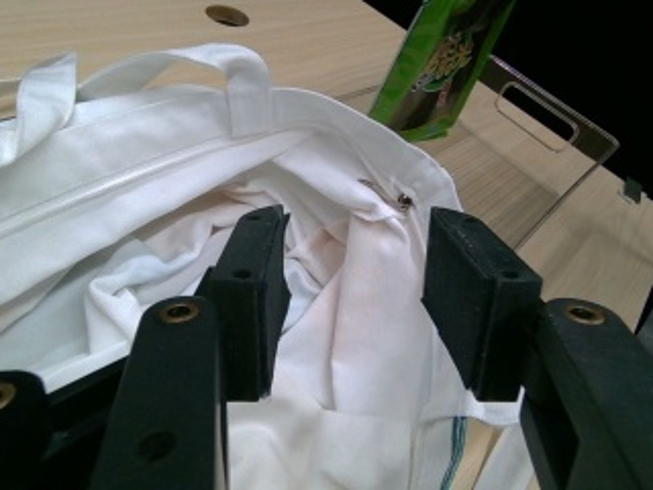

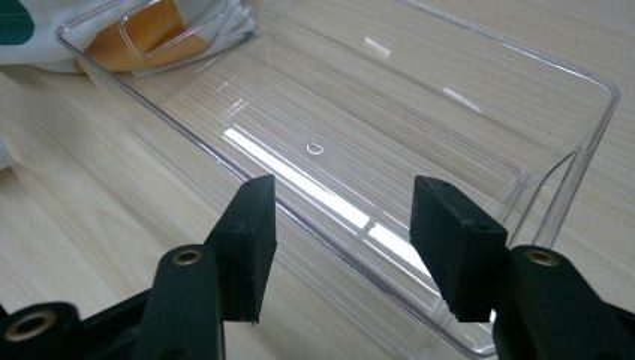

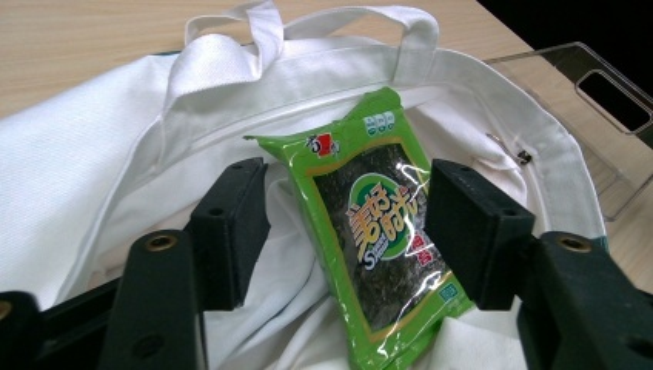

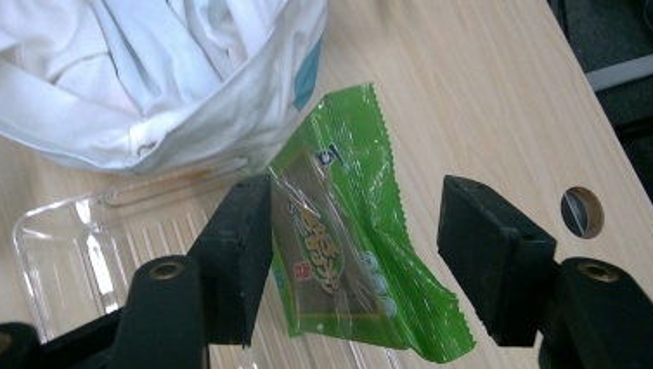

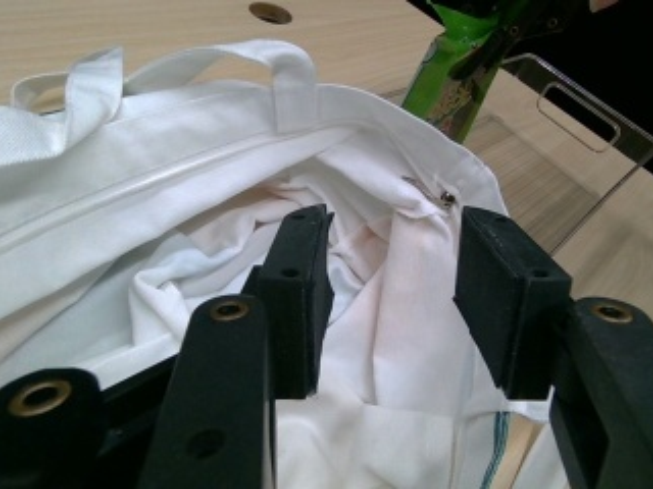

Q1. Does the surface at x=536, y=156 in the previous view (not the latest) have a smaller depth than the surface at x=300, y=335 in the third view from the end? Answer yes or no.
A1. no

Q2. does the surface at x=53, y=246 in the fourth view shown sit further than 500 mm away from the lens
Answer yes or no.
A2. no

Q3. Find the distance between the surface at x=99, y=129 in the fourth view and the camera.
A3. 216 mm

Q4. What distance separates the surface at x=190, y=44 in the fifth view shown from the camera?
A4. 428 mm

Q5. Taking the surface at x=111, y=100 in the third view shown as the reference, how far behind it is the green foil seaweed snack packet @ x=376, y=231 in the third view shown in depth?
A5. 36 mm

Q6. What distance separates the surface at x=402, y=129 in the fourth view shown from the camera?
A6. 324 mm

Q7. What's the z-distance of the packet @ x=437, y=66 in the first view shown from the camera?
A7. 308 mm

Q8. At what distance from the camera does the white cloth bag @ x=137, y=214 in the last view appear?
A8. 227 mm

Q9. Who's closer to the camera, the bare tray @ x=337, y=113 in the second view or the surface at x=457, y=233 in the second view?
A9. the surface at x=457, y=233 in the second view

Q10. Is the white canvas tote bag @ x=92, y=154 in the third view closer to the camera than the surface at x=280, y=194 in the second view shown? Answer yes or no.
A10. yes

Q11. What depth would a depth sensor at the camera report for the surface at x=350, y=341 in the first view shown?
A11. 249 mm

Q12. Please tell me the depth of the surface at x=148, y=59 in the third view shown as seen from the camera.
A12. 170 mm

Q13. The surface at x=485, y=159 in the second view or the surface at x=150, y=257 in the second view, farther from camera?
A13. the surface at x=485, y=159 in the second view

